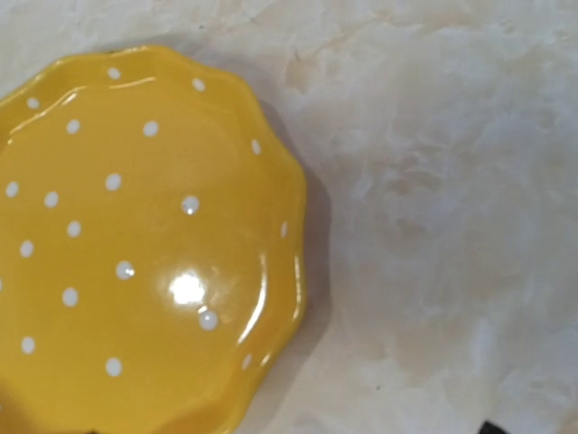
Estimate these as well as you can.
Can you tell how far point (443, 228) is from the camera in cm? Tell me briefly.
Close to 18.9 centimetres.

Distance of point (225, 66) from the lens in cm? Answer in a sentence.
I'd estimate 22.4 centimetres.

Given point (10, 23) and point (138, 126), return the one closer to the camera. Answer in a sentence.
Point (138, 126) is closer.

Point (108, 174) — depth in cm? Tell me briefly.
Roughly 20.8 centimetres.

